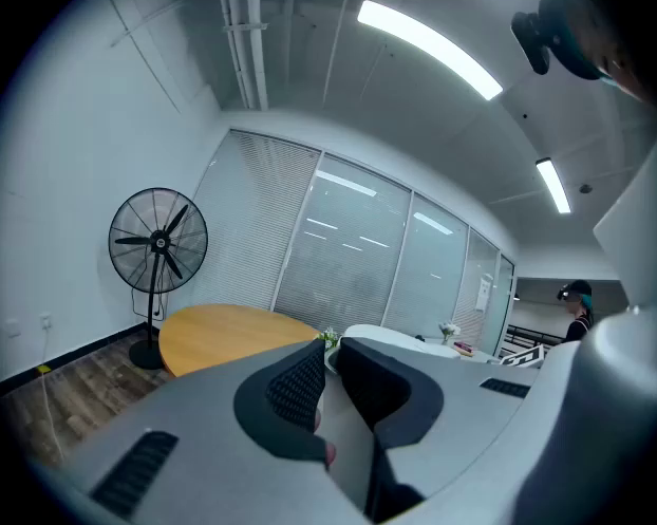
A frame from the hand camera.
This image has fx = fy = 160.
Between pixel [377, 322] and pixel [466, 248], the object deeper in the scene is pixel [466, 248].
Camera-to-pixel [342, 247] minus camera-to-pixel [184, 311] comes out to 0.8 meters.
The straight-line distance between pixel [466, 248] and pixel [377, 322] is 1.7 meters.
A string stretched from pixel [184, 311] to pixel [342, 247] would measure 1.3 meters.
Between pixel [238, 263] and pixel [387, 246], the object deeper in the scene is pixel [387, 246].
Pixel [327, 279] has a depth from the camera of 1.4 meters.
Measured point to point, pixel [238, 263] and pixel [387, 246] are 1.4 meters apart.
